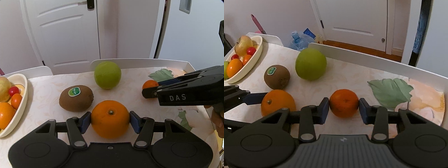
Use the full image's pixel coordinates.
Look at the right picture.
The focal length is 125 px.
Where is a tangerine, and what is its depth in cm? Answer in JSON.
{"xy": [344, 103], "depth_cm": 13.3}
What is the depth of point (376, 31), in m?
1.132
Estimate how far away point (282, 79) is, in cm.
20.2
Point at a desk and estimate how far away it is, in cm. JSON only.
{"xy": [341, 75], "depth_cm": 21.2}
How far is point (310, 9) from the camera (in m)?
1.236
